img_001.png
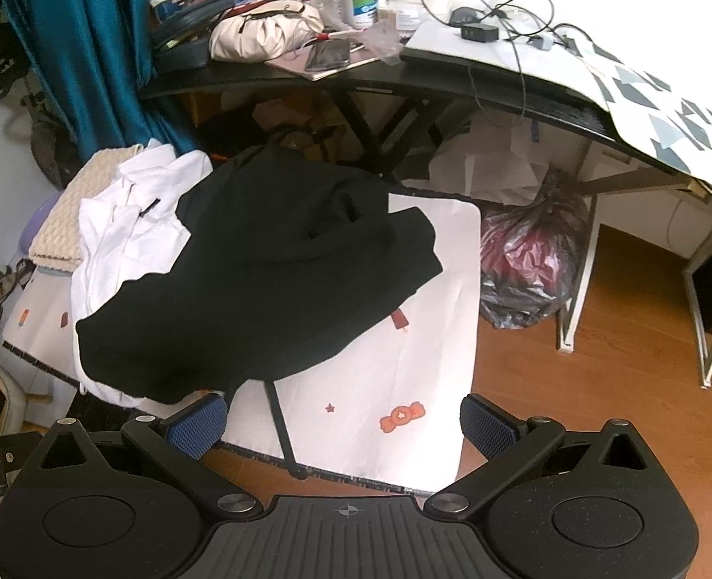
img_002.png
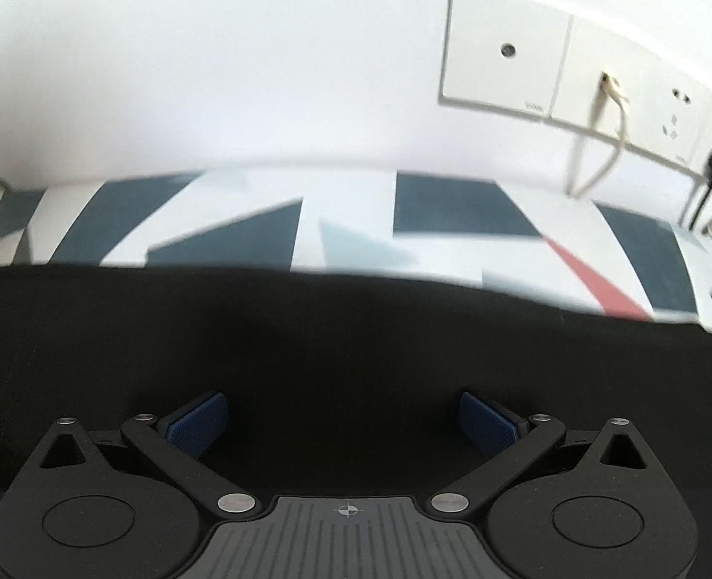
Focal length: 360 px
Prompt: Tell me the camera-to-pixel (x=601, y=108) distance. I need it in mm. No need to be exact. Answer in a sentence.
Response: Looking through the camera, pixel (x=601, y=108) is about 206 mm away.

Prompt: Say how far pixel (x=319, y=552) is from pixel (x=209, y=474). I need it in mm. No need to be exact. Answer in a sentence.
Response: Going straight from pixel (x=319, y=552) to pixel (x=209, y=474) covers 30 mm.

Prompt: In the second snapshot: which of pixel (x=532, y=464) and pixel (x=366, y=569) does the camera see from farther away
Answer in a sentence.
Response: Of pixel (x=532, y=464) and pixel (x=366, y=569), the one farther from the camera is pixel (x=532, y=464).

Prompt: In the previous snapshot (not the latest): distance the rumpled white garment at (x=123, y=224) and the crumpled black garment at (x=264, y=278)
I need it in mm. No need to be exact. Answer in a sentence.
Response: The distance separating the rumpled white garment at (x=123, y=224) and the crumpled black garment at (x=264, y=278) is roughly 362 mm.

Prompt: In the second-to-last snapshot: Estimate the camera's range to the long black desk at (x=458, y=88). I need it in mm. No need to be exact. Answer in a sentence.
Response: Relative to the camera, the long black desk at (x=458, y=88) sits at a depth of 515 mm.

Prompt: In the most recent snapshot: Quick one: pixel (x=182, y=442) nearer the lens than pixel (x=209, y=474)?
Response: no

